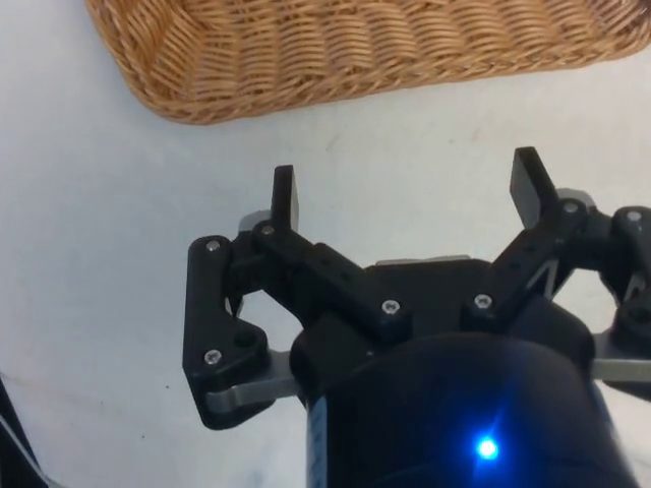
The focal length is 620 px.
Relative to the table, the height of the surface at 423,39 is 45 mm.
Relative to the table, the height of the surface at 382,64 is 58 mm.
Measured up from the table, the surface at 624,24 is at 59 mm.
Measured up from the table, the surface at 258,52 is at 29 mm.
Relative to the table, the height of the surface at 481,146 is 0 mm.
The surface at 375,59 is 54 mm above the table.
